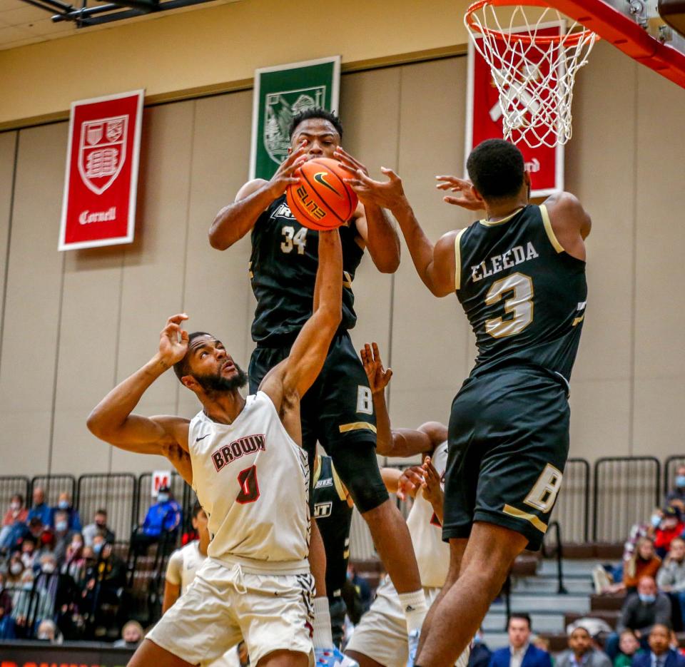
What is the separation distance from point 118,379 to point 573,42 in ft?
43.5

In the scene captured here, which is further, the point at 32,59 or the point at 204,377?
the point at 32,59

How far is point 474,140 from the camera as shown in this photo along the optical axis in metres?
17.2

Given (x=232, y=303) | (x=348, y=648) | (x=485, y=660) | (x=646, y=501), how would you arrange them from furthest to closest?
(x=232, y=303) > (x=646, y=501) > (x=485, y=660) > (x=348, y=648)

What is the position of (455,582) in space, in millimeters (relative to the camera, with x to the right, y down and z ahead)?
(487, 1072, 4855)

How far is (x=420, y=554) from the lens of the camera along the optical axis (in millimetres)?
7414

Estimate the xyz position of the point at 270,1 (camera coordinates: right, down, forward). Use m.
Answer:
(-1.26, -5.82, 19.80)

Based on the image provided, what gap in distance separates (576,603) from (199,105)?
11.3 meters

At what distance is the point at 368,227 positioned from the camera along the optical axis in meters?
6.09

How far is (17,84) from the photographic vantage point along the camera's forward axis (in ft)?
73.0

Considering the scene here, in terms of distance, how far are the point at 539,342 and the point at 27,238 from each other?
18512mm

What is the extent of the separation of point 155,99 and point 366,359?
1532 centimetres

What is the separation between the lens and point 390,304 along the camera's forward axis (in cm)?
1833

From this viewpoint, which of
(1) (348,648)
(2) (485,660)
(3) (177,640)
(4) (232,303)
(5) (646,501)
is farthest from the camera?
(4) (232,303)

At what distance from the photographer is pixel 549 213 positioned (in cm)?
519

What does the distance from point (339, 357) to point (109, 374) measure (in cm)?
1512

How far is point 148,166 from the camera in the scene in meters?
20.8

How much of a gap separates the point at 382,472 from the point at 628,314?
31.2 ft

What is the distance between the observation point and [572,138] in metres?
16.9

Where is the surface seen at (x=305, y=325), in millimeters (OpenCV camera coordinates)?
(-193, -40, 5816)

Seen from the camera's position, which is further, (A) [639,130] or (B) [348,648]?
(A) [639,130]

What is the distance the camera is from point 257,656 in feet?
17.1

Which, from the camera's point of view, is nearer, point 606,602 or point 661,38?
point 661,38
